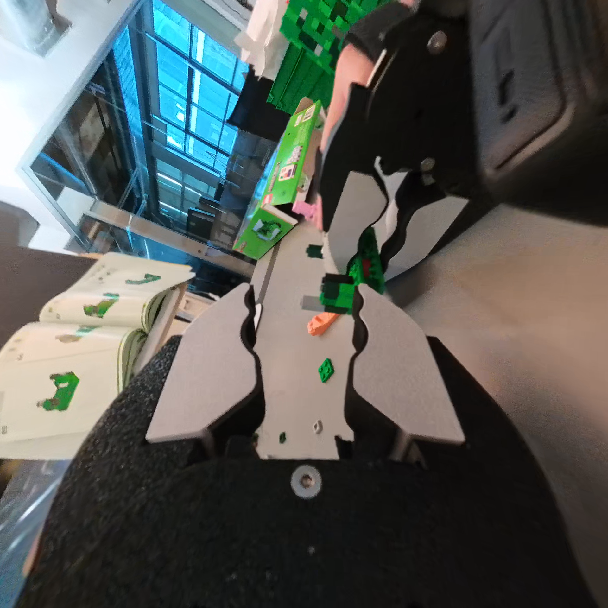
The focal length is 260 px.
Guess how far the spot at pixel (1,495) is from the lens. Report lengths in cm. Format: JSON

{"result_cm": 279.5}

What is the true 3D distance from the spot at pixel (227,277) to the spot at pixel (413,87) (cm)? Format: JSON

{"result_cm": 421.6}

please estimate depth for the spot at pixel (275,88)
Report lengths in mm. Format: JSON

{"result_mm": 590}

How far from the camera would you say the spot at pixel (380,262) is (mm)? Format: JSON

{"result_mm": 183}

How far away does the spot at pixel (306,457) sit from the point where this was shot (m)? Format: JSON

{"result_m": 0.215}

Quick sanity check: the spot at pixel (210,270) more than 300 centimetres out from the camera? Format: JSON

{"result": true}

